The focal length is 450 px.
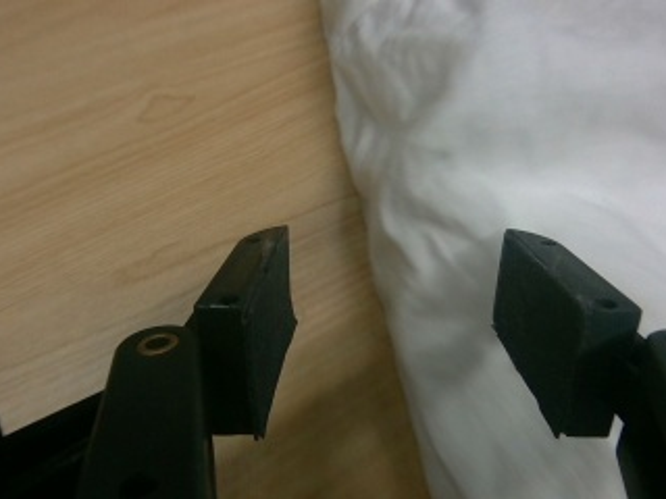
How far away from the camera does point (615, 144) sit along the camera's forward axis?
0.507 feet

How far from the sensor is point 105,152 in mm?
156

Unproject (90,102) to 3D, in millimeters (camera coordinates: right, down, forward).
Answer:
(-87, -53, 165)

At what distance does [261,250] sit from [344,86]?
0.325 ft

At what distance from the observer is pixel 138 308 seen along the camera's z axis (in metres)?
0.13

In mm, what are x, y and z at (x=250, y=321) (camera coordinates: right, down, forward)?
(-13, 12, 74)

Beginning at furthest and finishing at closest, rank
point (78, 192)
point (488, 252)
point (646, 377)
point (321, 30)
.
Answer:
point (321, 30), point (78, 192), point (488, 252), point (646, 377)

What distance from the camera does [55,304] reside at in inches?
5.15

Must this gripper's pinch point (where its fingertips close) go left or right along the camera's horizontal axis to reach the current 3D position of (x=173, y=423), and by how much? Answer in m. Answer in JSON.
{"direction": "left", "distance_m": 0.035}

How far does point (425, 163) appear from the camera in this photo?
13.0 cm

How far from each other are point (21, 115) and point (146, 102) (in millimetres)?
42

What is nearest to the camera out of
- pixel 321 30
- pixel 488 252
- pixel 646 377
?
pixel 646 377

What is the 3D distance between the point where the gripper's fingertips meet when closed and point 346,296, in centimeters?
2.9

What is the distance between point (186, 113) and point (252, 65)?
0.03 meters

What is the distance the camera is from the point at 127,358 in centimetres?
6.7

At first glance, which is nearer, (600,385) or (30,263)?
(600,385)

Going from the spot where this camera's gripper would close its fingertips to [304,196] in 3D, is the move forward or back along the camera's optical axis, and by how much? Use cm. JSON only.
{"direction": "forward", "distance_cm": 4.1}

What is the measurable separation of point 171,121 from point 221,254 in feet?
0.19

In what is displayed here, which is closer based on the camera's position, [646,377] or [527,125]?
[646,377]

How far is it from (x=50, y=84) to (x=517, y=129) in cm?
16.6

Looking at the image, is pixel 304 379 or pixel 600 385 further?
pixel 304 379

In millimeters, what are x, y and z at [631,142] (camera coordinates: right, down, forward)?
(108, -39, 157)

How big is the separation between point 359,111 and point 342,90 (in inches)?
0.53

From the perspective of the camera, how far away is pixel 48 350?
12.5 cm

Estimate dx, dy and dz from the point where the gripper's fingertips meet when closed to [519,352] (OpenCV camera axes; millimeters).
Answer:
(22, 14, -23)

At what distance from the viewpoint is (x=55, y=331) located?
127 millimetres

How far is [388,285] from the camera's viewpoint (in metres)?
0.13
